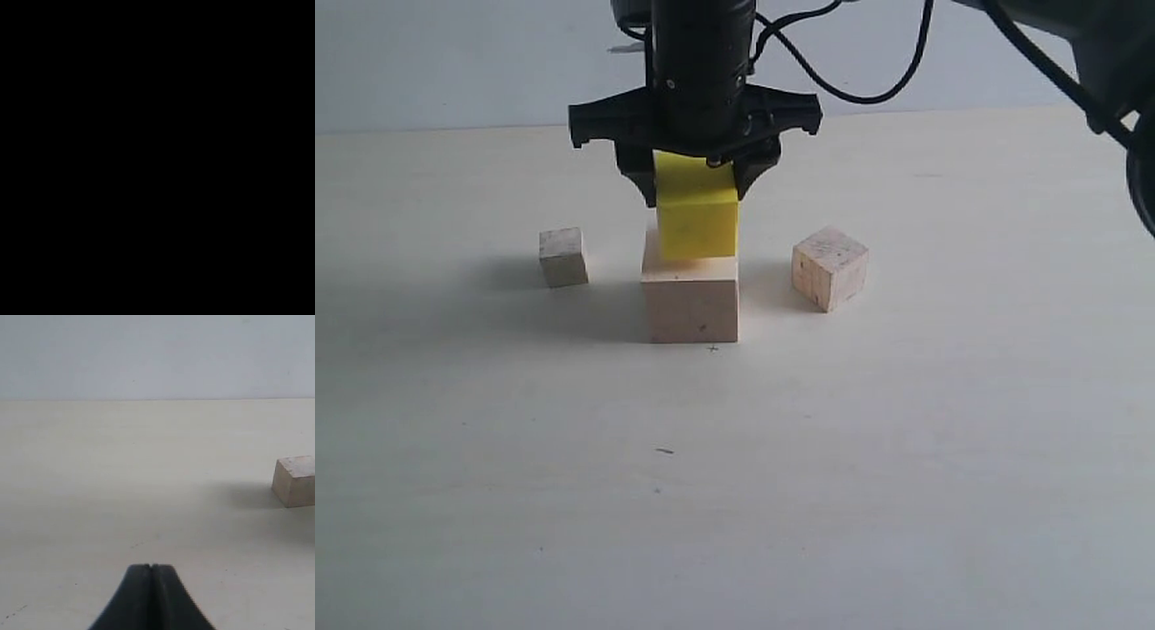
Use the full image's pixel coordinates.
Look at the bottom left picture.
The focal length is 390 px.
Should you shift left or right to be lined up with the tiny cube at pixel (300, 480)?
Confirmed: right.
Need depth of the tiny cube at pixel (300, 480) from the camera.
It's roughly 0.410 m from the lens.
